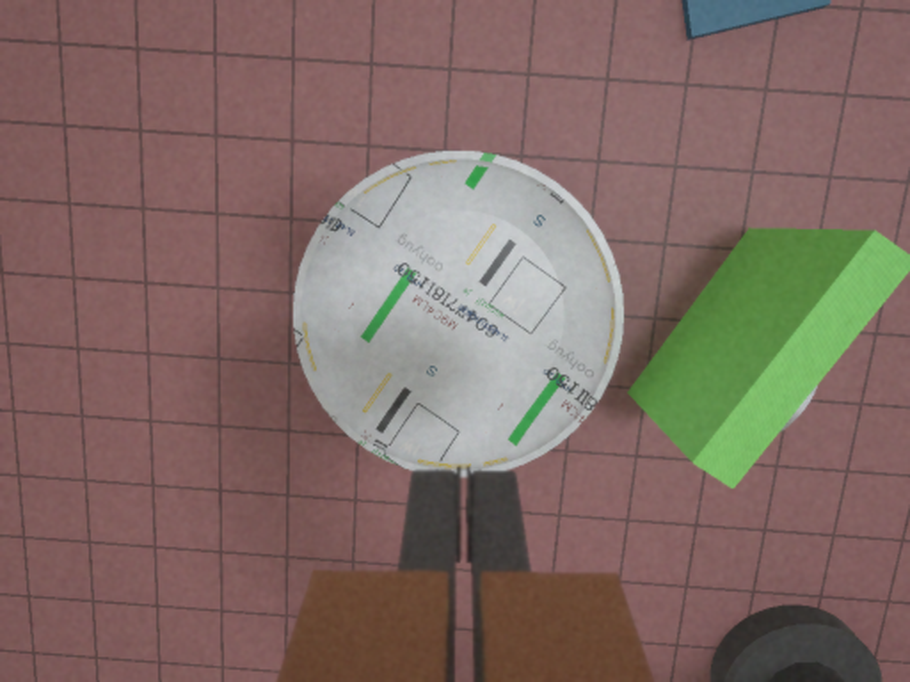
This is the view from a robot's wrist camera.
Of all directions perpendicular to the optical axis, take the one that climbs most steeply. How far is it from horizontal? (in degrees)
11

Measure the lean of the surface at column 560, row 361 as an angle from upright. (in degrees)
79

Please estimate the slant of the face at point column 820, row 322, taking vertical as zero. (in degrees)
90

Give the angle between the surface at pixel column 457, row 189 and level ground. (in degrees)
16

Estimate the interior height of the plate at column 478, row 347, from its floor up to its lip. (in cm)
1.4

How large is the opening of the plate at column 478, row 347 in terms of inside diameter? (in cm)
16.0

